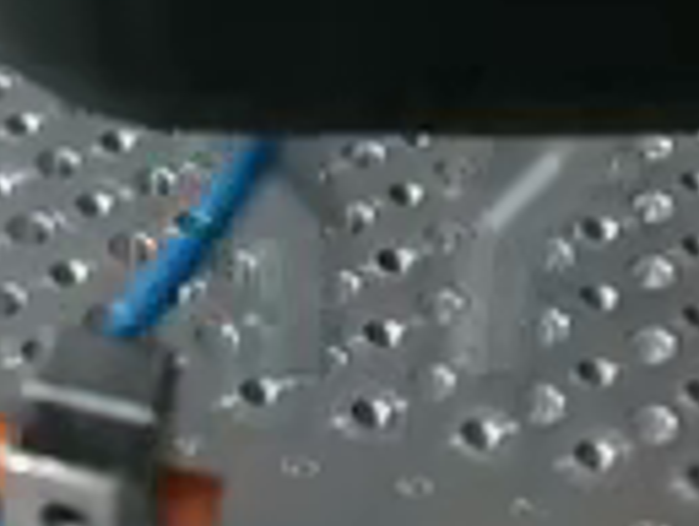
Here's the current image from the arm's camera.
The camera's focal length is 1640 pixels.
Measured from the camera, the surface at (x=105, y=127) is 0.340 m away.
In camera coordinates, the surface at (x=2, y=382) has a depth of 0.288 m.
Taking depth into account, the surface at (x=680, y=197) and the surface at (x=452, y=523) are 0.103 m apart.
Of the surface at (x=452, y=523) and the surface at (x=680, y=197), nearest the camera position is the surface at (x=452, y=523).
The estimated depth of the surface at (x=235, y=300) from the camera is 0.308 m.
